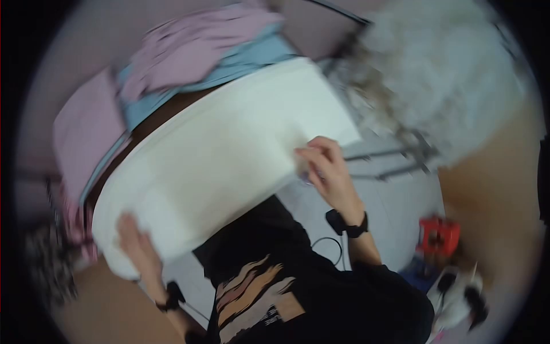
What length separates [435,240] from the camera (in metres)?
1.482

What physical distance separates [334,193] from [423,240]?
2079 millimetres

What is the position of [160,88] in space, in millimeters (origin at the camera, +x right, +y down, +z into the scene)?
(-283, -208, 288)

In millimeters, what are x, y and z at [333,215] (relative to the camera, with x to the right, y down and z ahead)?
(110, 79, 377)

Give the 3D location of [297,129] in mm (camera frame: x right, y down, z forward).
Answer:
(29, -113, 385)

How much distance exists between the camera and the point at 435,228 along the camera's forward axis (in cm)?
147.8

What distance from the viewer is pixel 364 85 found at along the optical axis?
1.050m

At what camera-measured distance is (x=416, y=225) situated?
4.774ft

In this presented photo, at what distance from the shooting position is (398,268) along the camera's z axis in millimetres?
1489

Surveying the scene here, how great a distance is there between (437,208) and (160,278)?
243.0 cm

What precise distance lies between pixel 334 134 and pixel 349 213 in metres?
0.197

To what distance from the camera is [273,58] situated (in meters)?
0.350

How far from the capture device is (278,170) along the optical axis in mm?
397

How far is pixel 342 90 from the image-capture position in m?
1.166

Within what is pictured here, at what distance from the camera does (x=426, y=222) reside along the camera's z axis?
146.0 cm
